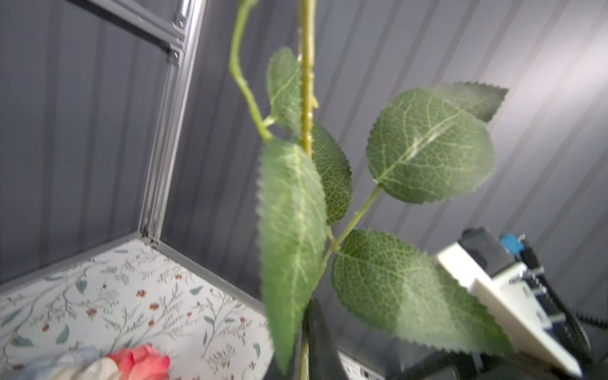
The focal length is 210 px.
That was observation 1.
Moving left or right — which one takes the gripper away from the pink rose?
right
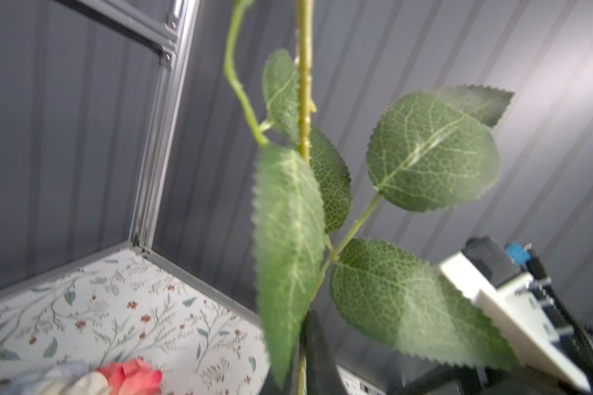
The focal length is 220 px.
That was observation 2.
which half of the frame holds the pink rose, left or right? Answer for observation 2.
left
